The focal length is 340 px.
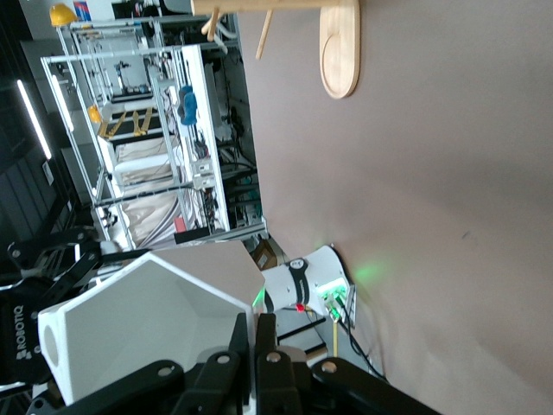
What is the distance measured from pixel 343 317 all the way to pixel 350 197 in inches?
13.90

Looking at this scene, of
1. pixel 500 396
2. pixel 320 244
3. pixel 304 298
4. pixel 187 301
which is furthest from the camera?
pixel 320 244

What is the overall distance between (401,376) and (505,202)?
543 mm

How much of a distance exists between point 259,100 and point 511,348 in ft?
3.464

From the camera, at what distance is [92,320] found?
16.3cm

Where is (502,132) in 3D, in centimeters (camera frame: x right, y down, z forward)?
(28.3, -9.6, 41.8)

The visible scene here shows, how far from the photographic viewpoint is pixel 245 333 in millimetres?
138

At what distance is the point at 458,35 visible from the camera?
44.2cm

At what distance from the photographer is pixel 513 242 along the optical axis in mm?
441

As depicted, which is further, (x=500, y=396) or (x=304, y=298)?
(x=304, y=298)

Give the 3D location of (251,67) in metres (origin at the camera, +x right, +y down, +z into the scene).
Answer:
(-0.099, -0.518, 1.226)

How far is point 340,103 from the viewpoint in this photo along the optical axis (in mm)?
742

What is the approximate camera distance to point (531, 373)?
0.466m

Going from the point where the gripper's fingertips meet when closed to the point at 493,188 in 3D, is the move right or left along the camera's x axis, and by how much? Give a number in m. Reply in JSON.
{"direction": "right", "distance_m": 0.302}

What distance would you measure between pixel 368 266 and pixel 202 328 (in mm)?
658

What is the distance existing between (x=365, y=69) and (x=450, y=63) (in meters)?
0.199

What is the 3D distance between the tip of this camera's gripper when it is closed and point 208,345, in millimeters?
61

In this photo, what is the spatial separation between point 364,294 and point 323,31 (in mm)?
632

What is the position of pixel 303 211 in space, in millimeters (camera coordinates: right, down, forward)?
(82, 8, 1107)

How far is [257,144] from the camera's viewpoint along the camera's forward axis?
139.5 cm

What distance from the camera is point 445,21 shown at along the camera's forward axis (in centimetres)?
45.4

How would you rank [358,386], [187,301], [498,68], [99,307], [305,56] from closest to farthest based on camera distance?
[358,386] → [99,307] → [187,301] → [498,68] → [305,56]

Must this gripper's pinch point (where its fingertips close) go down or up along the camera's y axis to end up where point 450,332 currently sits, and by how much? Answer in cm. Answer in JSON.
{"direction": "down", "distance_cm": 16.4}

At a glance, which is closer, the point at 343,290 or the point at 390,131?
the point at 390,131

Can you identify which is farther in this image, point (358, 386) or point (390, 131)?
point (390, 131)

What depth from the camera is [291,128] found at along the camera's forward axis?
103.0cm

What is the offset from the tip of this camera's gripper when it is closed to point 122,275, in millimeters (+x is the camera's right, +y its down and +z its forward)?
(-70, -25, 8)
